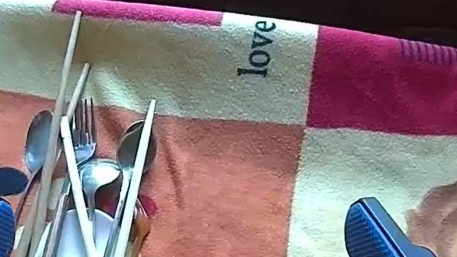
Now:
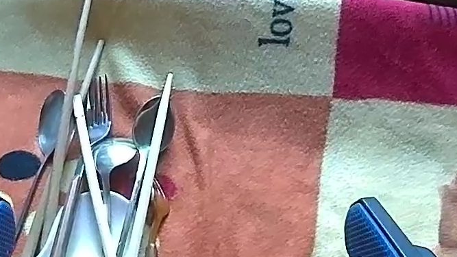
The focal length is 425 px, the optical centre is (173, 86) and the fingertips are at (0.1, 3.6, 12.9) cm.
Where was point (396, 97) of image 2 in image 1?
[366, 127]
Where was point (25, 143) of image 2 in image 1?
[12, 160]
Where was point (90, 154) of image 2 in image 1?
[76, 173]
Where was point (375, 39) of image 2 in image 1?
[349, 72]
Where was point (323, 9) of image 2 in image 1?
[300, 42]
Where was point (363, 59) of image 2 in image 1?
[336, 90]
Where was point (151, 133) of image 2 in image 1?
[134, 154]
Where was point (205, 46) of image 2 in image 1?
[187, 74]
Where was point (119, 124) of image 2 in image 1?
[103, 145]
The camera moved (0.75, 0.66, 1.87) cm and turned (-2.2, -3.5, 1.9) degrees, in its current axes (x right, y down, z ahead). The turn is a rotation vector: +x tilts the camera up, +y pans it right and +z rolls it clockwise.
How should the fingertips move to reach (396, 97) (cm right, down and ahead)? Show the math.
Match in image 1: (366, 127)
Lens distortion: too large to triangulate
Estimated depth: about 29.8 cm
Right of the camera: about 17.3 cm
Down from the camera: about 0.8 cm
Offset = (right, down, depth) - fingertips = (17.3, 0.8, 29.8) - (0.1, 3.6, 12.9) = (17.2, -2.8, 16.9) cm
If I closed now, would that point be between the fingertips? no
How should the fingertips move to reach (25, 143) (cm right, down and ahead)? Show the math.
Match in image 1: (12, 160)
Lens distortion: too large to triangulate
Estimated depth: about 31.7 cm
Right of the camera: about -11.7 cm
Down from the camera: about 4.5 cm
Offset = (right, down, depth) - fingertips = (-11.7, 4.5, 31.7) - (0.1, 3.6, 12.9) = (-11.8, 0.9, 18.8) cm
If I closed now, would that point be between the fingertips? no
